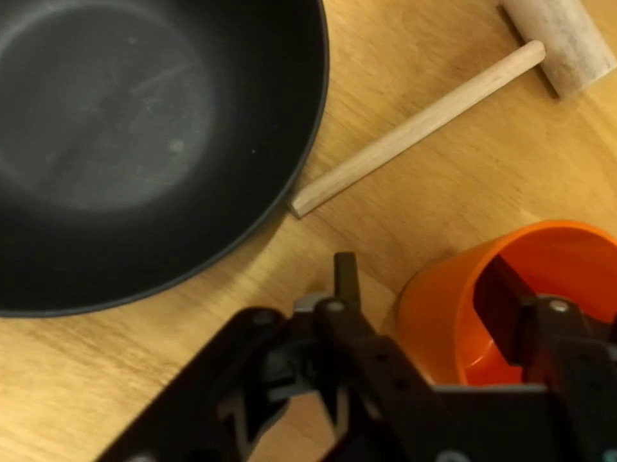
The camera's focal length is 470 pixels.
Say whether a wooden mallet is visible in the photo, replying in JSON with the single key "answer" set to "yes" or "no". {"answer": "yes"}
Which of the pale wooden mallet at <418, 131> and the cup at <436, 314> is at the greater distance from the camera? The pale wooden mallet, it's more distant.
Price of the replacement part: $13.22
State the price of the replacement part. The replacement part costs $13.22.
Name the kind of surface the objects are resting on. A light wooden surface
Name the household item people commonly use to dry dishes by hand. A dish towel
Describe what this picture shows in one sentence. A black robot gripper reaches toward an orange cup on a wooden surface, with a dark round pan or bowl and a pale wooden mallet nearby.
